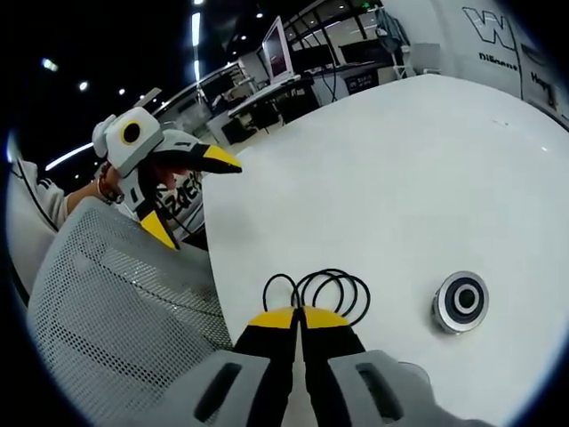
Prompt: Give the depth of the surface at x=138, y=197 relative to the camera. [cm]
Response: About 15.2 cm

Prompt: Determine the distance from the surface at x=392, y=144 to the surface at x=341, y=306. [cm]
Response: About 23.2 cm

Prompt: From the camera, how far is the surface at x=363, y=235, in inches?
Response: About 6.2 in

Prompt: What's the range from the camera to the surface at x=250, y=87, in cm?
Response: About 353.6 cm

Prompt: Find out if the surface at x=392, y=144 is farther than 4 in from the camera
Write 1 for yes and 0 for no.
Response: 1

